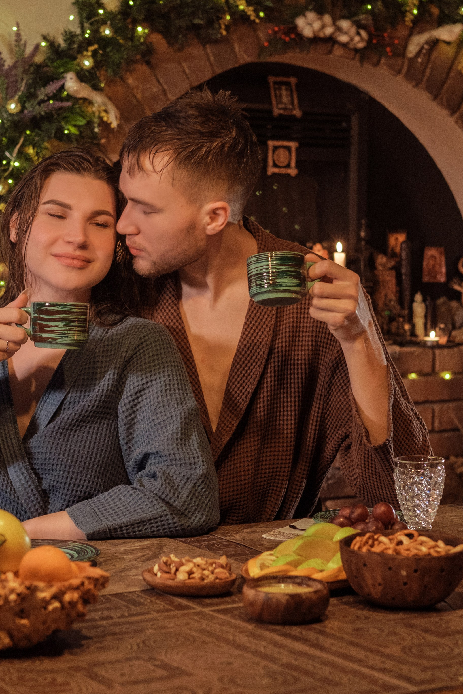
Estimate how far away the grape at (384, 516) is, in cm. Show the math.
Endpoints: (375, 505), (394, 522)
Actual size ≈ 3.5 cm
Apparent size = √((394 − 375)² + (522 − 505)²) = 25 px
Focal length ≈ 1020 px
Depth = focal length × actual size / apparent size = 1020 × 3.5 / 25 = 142.8 cm
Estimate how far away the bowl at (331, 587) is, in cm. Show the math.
Endpoints: (240, 570), (348, 583)
Actual size ≈ 11.7 cm
Apparent size = √((348 − 240)² + (583 − 570)²) = 109 px
Depth = focal length × actual size / apparent size = 1020 × 11.7 / 109 = 109.5 cm
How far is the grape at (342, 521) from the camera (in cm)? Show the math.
Endpoints: (332, 517), (351, 526)
Actual size ≈ 2.7 cm
Apparent size = √((351 − 332)² + (526 − 517)²) = 21 px
Depth = focal length × actual size / apparent size = 1020 × 2.7 / 21 = 131.1 cm
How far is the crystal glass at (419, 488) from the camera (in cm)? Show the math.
Endpoints: (419, 455), (419, 529)
Actual size ≈ 10.3 cm
Apparent size = 529 − 455 = 74 px
Depth = focal length × actual size / apparent size = 1020 × 10.3 / 74 = 142.0 cm
